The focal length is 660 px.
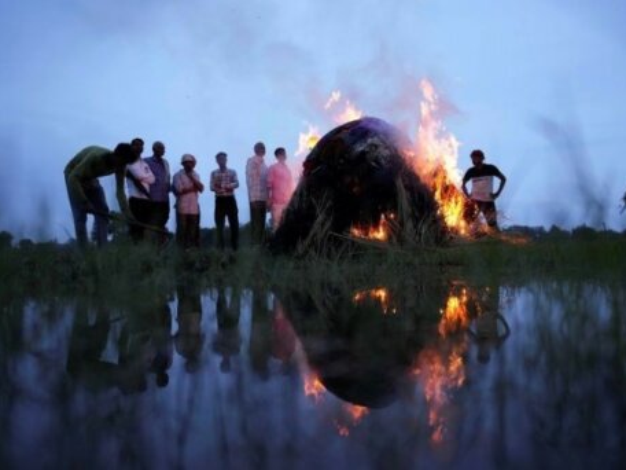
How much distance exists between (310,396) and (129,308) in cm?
128

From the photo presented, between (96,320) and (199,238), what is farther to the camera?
(199,238)

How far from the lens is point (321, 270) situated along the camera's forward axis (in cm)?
497

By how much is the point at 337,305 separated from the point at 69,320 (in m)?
1.13

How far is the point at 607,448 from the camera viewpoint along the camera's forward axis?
0.91 metres

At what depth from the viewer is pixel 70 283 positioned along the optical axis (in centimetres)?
390

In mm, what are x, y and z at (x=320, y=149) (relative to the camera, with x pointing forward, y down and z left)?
(7988, -1035, -92)

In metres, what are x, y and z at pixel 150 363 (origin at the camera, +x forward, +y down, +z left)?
(1.58, 0.31, 0.39)

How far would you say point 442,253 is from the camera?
6391mm

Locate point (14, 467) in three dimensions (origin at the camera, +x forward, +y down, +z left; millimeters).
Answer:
(876, 306, 392)

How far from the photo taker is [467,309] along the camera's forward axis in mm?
2752

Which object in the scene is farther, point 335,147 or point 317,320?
point 335,147

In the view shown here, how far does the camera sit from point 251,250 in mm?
4333

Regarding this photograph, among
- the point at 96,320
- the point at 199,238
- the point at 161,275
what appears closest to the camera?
the point at 96,320

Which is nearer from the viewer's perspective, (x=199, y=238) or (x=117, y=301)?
(x=117, y=301)

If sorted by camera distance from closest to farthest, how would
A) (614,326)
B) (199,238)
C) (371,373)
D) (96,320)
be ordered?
(371,373)
(614,326)
(96,320)
(199,238)

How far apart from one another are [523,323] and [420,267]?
12.2 ft

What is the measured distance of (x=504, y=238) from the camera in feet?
26.4

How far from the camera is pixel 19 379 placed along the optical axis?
4.41 feet

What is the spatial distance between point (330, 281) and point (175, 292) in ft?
3.55

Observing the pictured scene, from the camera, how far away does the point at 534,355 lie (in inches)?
59.5

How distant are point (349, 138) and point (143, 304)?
556 cm

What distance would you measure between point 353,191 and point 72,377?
6.16 metres
